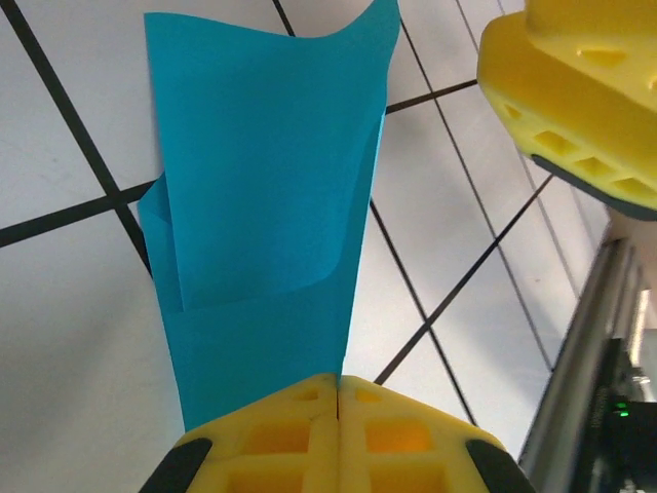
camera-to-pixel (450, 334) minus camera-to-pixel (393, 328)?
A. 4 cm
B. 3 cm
B
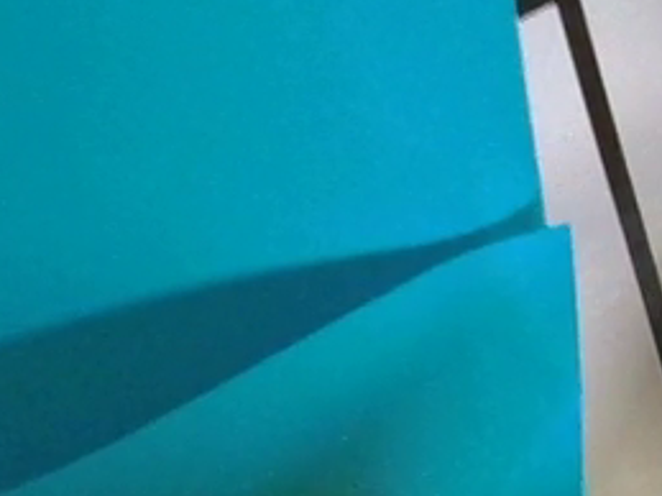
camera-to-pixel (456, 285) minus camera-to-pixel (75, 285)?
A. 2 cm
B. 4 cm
A
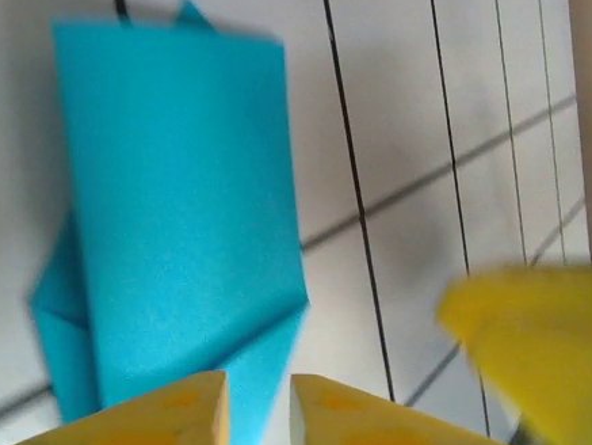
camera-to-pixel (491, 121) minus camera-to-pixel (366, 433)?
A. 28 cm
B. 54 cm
A
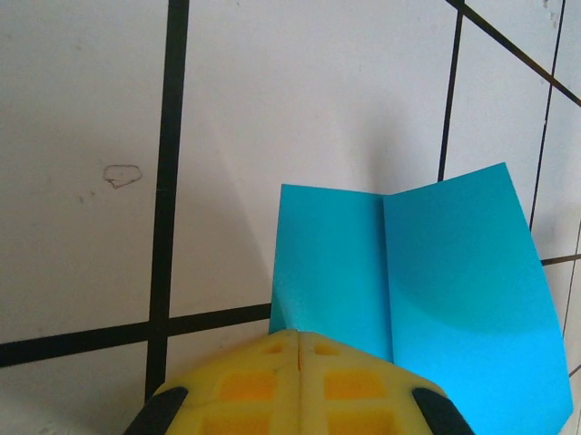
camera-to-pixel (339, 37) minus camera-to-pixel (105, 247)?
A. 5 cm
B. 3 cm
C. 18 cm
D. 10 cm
B
